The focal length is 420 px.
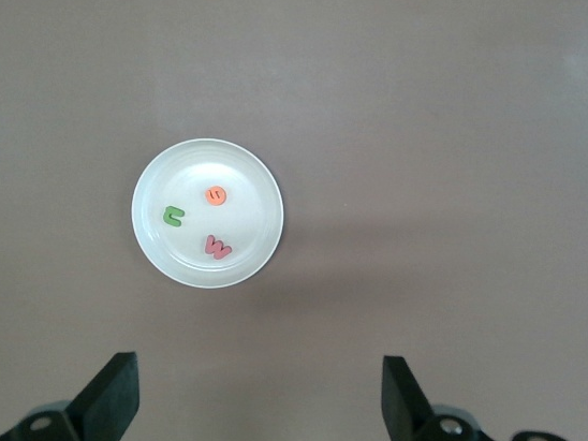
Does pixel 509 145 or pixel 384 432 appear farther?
pixel 384 432

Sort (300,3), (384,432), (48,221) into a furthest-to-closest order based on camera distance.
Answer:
(384,432), (48,221), (300,3)

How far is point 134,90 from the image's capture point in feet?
1.761

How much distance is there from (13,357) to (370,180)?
1.857 ft

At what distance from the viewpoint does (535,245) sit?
22.75 inches

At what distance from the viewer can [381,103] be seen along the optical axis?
0.545 m

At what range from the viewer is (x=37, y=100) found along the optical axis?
21.10 inches

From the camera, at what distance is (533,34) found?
534 millimetres

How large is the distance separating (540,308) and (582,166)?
0.205 metres

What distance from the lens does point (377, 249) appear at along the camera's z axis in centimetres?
57.5

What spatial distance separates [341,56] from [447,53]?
13.9 cm

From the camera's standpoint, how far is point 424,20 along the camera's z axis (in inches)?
20.83

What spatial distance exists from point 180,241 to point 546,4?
1.877 ft

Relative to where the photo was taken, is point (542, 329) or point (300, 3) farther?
point (542, 329)

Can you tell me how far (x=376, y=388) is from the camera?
1.987 ft

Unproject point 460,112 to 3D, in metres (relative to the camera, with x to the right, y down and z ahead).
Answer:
(0.222, -0.144, 0.548)

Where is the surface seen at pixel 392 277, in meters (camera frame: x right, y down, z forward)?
(0.137, 0.079, 0.581)

